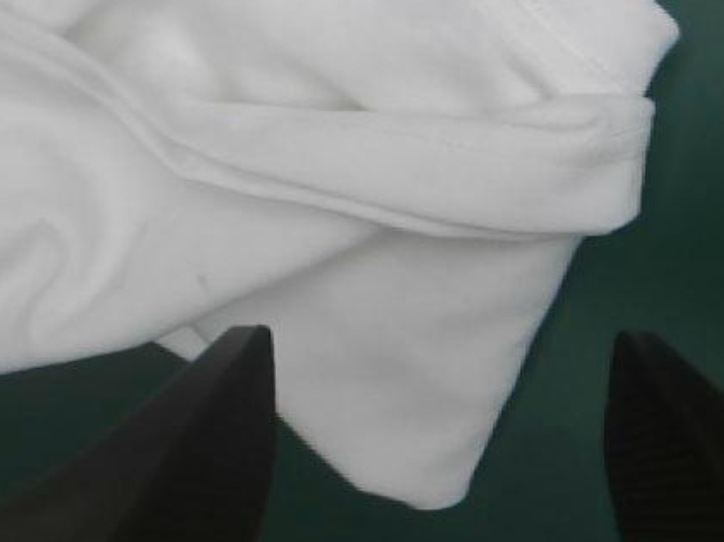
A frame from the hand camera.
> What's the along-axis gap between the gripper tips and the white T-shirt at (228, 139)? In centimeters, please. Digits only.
8.9
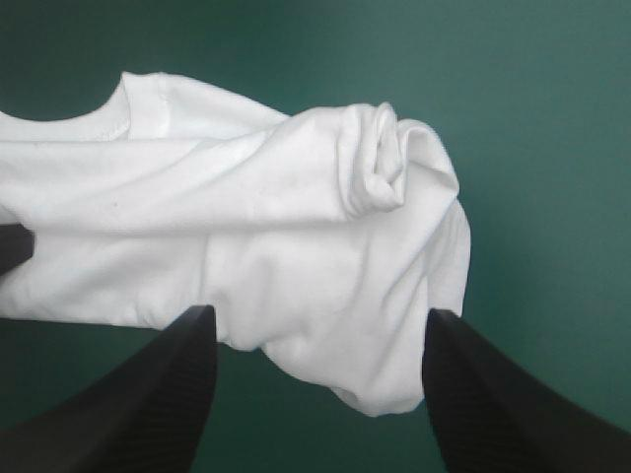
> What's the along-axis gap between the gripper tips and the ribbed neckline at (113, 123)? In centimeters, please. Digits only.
19.1
